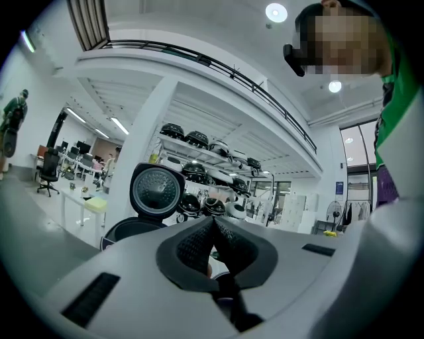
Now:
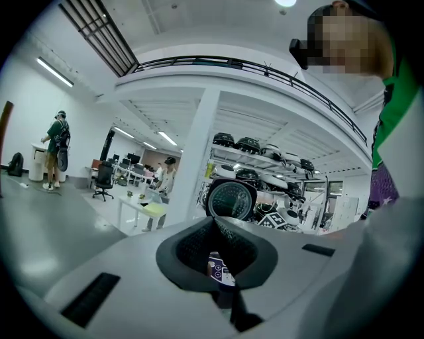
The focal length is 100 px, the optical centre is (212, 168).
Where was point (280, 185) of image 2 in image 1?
[226, 179]
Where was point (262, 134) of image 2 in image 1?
[217, 133]
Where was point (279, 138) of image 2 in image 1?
[232, 138]
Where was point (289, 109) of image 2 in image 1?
[243, 111]
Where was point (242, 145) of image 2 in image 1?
[189, 138]
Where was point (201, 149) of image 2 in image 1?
[145, 138]
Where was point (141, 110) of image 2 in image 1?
[98, 91]
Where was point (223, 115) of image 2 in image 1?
[179, 108]
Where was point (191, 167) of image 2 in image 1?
[132, 157]
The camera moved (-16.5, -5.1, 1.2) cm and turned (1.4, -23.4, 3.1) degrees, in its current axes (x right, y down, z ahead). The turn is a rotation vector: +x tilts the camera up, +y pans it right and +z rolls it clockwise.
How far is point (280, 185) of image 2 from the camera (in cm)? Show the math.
In image 1: (226, 179)
Lens distortion: too large to triangulate
Depth ≈ 106.6 cm
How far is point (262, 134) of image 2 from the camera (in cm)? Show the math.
In image 1: (217, 133)
Lens distortion: too large to triangulate
Depth ≈ 248.0 cm
